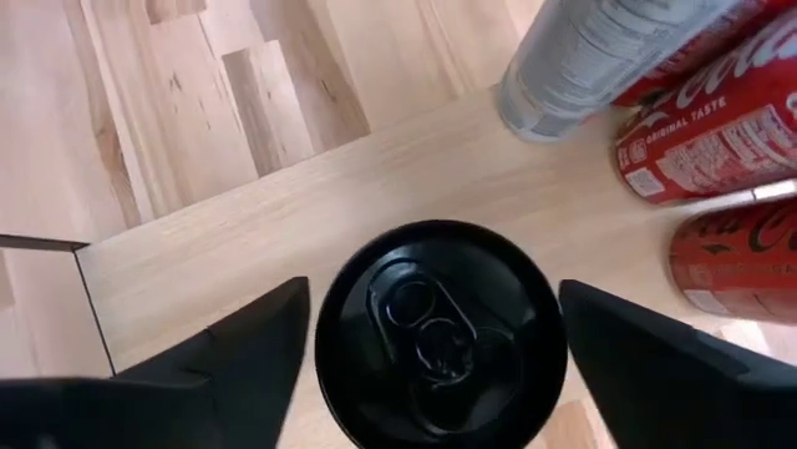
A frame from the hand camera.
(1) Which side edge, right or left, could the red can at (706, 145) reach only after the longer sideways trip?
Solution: Left.
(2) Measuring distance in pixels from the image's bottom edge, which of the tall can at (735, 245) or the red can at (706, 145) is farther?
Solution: The red can.
